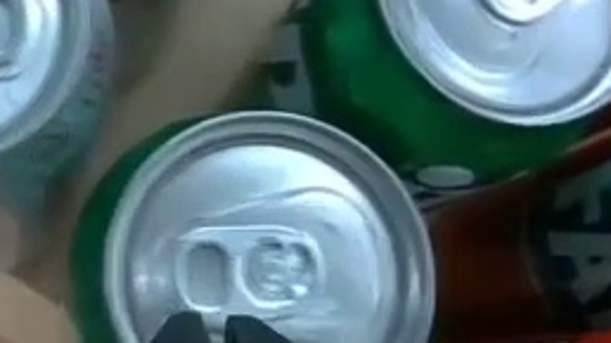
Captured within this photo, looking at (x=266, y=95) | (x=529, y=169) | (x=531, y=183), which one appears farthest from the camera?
(x=531, y=183)

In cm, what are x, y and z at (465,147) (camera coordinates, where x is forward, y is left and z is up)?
(15.2, -2.9, 0.4)

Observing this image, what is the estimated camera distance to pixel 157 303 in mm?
122

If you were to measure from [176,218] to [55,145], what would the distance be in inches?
0.96

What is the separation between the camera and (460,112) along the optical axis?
14.6cm

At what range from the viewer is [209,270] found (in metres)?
0.126

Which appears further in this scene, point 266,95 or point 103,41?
point 266,95

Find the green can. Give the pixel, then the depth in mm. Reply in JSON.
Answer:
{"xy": [271, 277], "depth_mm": 129}

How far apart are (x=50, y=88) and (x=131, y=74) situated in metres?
0.119

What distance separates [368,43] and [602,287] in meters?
0.085

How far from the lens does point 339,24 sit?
0.501 feet

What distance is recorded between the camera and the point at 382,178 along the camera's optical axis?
13.9 centimetres

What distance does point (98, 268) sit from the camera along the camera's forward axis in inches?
4.89

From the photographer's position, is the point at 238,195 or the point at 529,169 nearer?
the point at 238,195

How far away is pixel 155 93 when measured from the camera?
0.254m

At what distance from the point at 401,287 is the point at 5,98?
73 millimetres

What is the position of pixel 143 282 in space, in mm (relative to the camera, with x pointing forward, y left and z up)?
(123, 27, -18)

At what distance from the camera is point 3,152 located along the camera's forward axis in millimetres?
119
